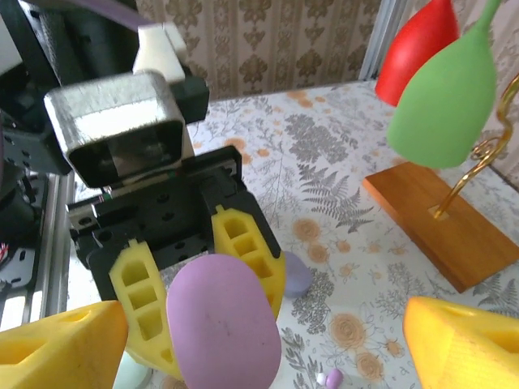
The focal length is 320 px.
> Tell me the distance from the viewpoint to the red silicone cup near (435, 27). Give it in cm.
Approximately 32.8 cm.
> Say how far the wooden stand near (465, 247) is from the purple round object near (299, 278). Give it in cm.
Approximately 24.4 cm.
